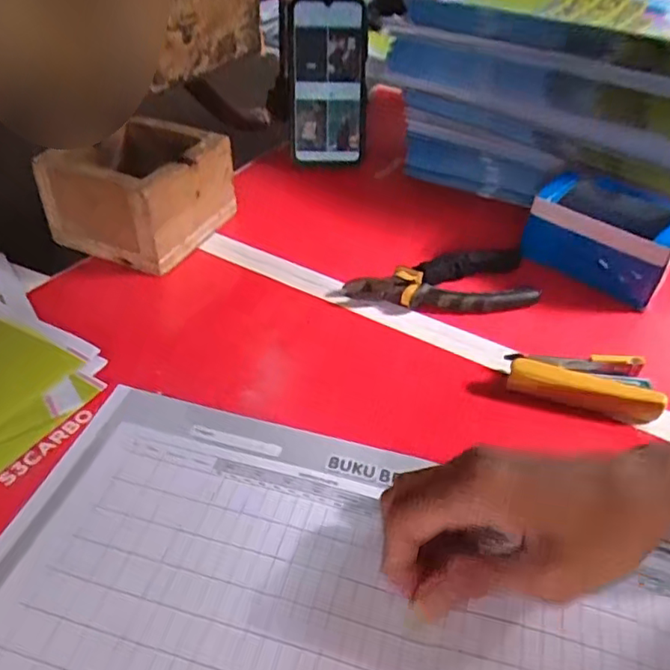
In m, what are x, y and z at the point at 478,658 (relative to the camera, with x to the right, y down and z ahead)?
(0.066, 0.149, 0.272)

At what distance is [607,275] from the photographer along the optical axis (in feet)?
1.647

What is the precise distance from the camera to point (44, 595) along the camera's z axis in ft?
0.941

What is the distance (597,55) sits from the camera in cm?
50.3

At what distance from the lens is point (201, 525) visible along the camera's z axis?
0.319 metres

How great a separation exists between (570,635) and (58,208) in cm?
47.8

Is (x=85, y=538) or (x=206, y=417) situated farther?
(x=206, y=417)

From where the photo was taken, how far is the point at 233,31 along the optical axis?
0.353 metres

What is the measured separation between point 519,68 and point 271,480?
465mm

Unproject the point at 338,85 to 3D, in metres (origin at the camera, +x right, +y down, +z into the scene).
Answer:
(0.004, -0.273, 0.638)

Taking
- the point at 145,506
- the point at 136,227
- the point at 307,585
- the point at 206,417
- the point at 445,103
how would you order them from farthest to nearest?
the point at 445,103, the point at 136,227, the point at 206,417, the point at 145,506, the point at 307,585

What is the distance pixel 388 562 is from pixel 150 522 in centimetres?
13.2

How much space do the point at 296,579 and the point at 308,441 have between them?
89mm

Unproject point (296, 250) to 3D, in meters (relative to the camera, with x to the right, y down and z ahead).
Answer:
(-0.044, -0.098, 0.674)

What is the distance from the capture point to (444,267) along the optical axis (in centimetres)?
49.7

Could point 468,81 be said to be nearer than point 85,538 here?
No

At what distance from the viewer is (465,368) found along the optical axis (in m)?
0.427

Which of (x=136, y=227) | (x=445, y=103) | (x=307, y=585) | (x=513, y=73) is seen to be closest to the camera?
(x=307, y=585)

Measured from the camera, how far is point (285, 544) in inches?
12.34

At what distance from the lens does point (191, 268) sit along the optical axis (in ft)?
1.683

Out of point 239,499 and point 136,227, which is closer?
point 239,499

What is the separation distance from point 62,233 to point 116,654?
368mm

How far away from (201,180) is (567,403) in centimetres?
34.1
